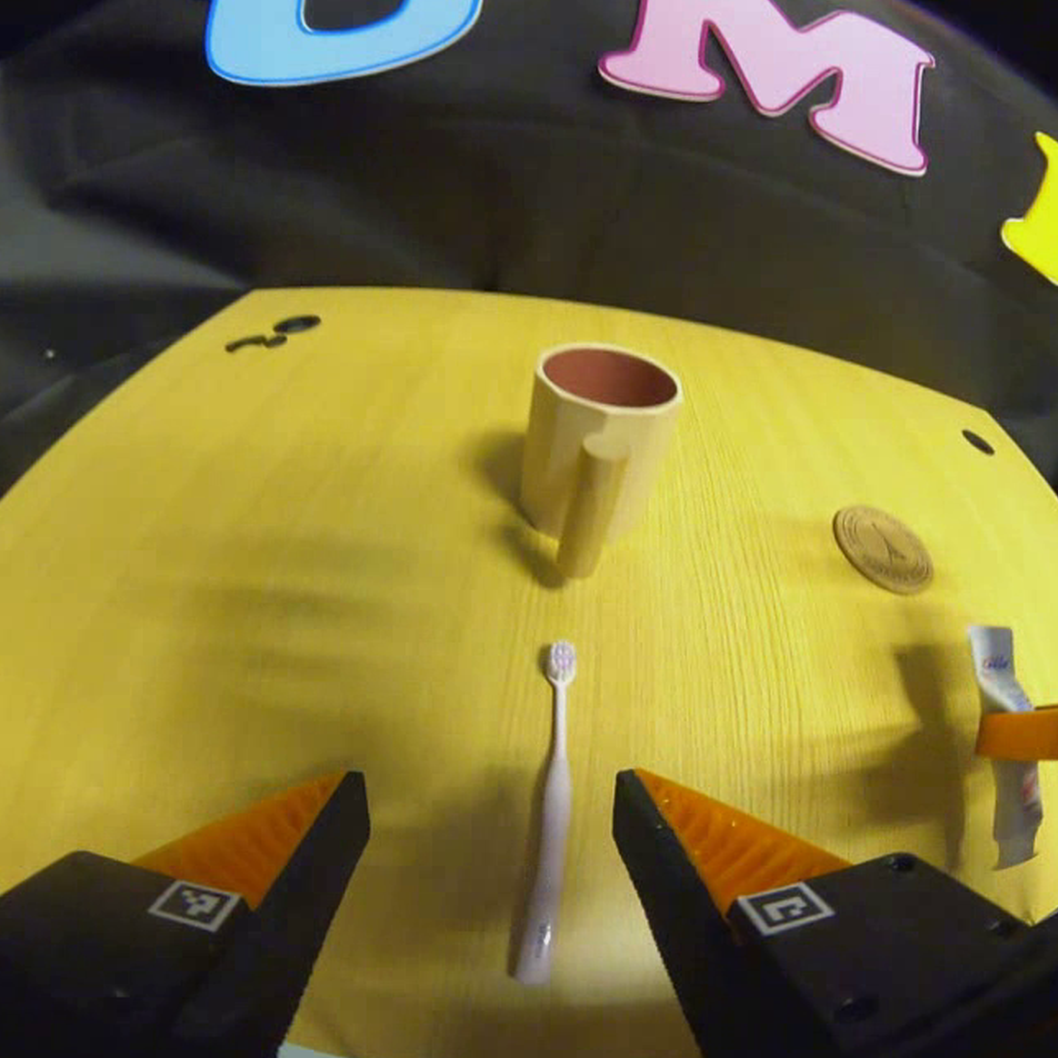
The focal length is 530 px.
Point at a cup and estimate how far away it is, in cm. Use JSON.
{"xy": [603, 411], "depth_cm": 22.7}
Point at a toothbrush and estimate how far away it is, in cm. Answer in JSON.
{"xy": [538, 945], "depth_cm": 14.6}
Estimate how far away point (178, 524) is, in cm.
29.3
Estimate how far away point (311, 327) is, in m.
0.488
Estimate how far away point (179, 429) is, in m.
0.362
